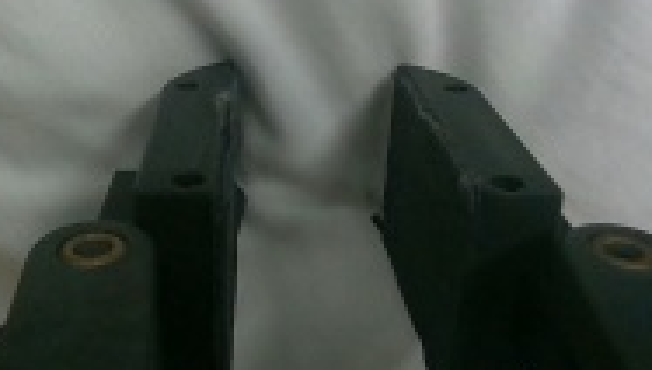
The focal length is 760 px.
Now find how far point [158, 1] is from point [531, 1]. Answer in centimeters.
about 5.9cm
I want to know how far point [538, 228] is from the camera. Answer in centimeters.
about 8.0cm
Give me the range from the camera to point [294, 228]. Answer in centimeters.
about 12.1cm
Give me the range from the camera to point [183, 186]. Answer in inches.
about 3.1in
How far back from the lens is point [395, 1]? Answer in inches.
about 4.5in
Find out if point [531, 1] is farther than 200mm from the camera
no
